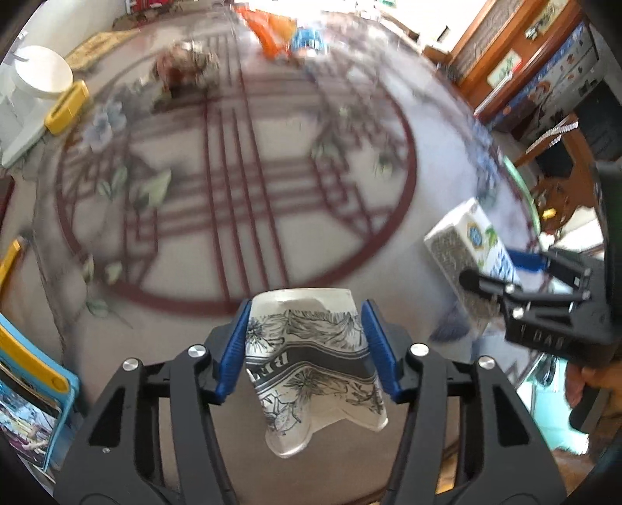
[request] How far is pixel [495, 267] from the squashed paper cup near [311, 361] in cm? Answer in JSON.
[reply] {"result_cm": 16.1}
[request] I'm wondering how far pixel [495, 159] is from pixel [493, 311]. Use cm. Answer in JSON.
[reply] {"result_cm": 30.6}
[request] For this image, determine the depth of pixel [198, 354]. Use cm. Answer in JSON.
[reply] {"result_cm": 7.2}
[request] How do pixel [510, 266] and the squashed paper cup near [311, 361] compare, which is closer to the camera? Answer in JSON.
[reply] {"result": "squashed paper cup near [311, 361]"}
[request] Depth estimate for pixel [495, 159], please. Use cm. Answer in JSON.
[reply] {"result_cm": 30.0}
